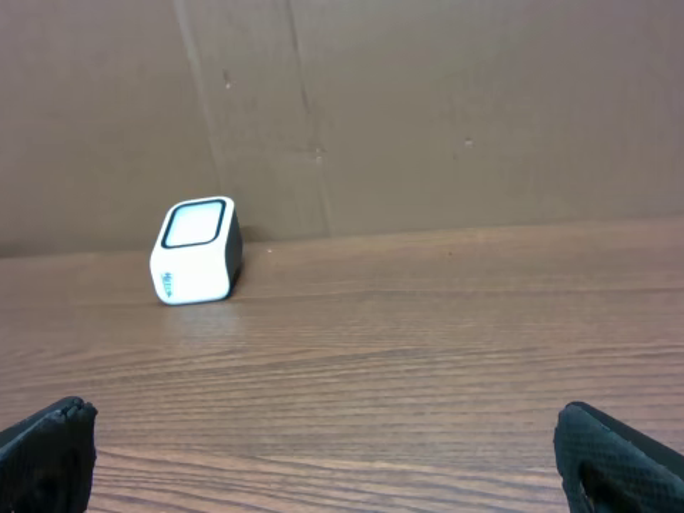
The 3D distance between the spot at pixel [335, 272] and the scanner at [194, 252] comes to six inches.
The spot at pixel [405, 110] is at a depth of twenty-two inches.
From the viewpoint of this photo, the cardboard wall at [453, 100] is twenty-two inches away.
The scanner at [194, 252] lies at roughly twenty inches from the camera.
The spot at pixel [422, 137] sits twenty-three inches from the camera.
The spot at pixel [590, 422] and the cardboard wall at [453, 100] are twenty-one inches apart.
The range from the camera to the spot at pixel [671, 90] is twenty inches.
